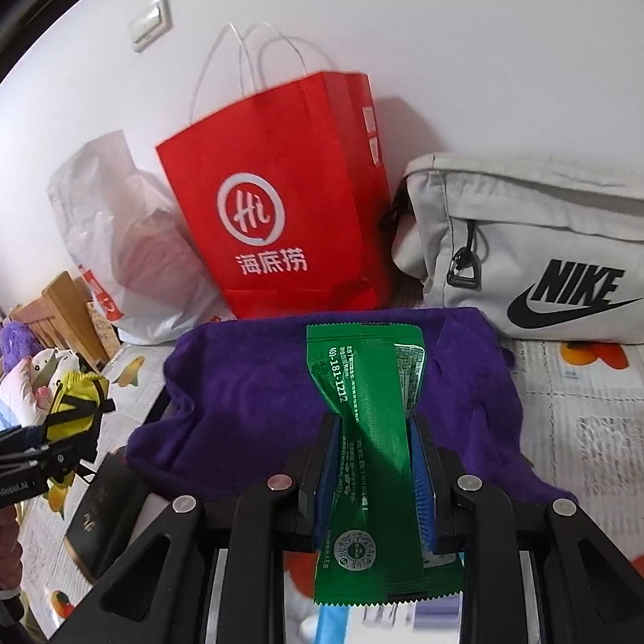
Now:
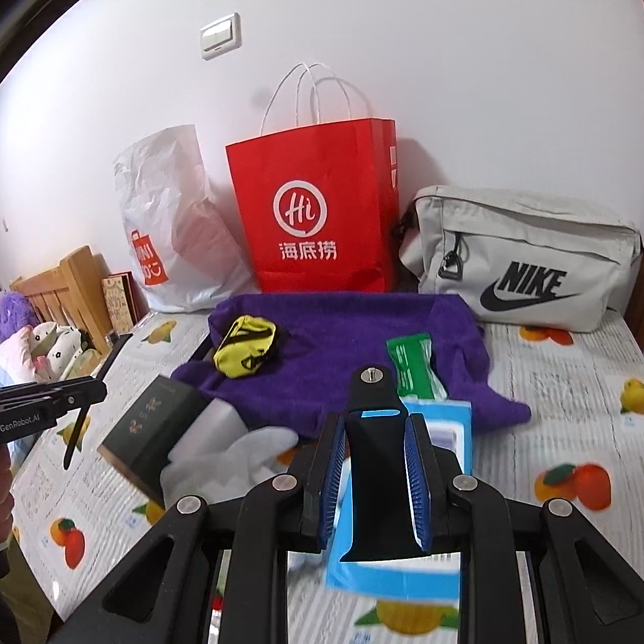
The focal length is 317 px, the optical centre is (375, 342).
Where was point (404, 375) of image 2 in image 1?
hidden
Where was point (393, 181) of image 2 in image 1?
[373, 154]
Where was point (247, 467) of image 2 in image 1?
hidden
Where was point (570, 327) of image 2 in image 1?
[623, 340]
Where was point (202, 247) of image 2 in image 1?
[152, 273]
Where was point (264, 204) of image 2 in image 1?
[209, 210]
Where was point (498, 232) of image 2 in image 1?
[529, 216]
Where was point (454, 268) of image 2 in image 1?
[469, 272]
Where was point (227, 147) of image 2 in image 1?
[158, 148]
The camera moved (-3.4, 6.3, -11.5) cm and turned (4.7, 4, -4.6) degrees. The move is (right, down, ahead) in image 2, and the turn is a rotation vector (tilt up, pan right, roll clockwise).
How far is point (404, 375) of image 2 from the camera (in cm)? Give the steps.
In image 1: hidden, so can't triangulate
Estimated depth ≈ 34.7 cm
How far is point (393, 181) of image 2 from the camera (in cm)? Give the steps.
In image 1: (373, 154)
Lens distortion: too large to triangulate
Estimated depth ≈ 42.5 cm
